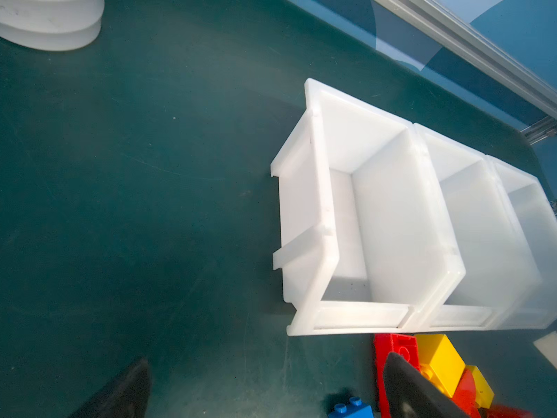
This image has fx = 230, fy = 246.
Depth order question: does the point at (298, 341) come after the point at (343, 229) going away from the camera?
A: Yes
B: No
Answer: B
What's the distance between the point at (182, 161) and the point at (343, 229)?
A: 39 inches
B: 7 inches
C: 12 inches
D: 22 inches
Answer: B
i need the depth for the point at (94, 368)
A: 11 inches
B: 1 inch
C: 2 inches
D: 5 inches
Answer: D
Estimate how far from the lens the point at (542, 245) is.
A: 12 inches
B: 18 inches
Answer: A
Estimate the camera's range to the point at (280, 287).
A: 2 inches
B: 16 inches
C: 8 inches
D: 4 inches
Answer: C
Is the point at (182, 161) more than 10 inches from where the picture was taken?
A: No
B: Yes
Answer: A
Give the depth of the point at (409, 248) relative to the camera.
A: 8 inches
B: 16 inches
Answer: A
